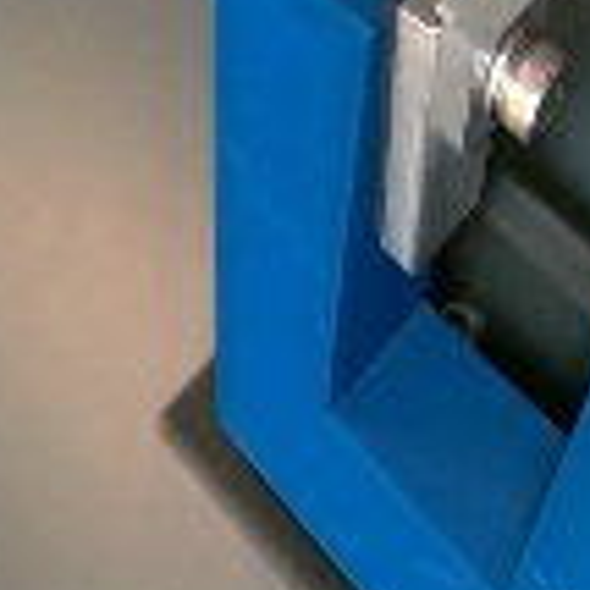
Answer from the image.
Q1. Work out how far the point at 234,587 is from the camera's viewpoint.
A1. Roughly 10 inches.

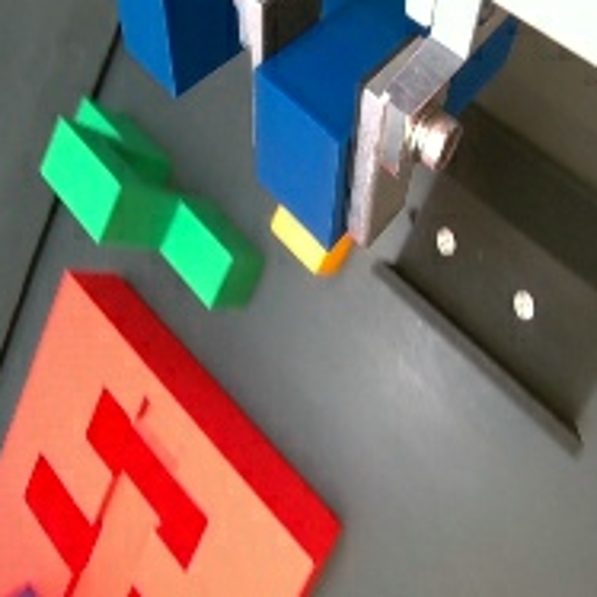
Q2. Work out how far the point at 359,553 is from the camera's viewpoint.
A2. Roughly 13 inches.

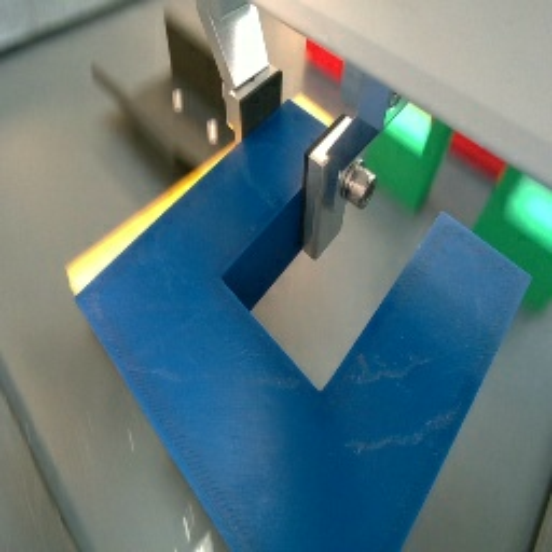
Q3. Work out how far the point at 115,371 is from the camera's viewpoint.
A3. Roughly 8 inches.

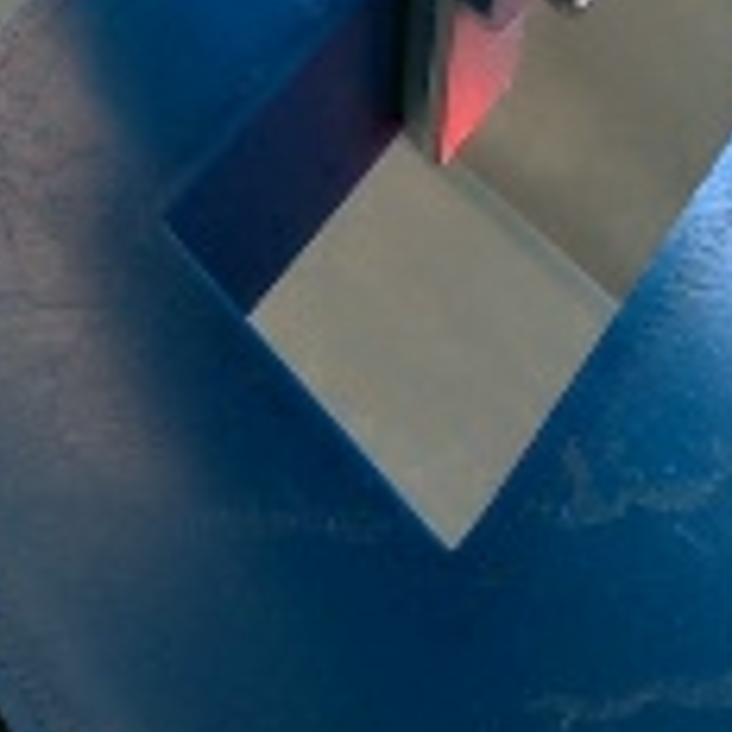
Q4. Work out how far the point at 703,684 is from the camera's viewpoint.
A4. Roughly 3 inches.

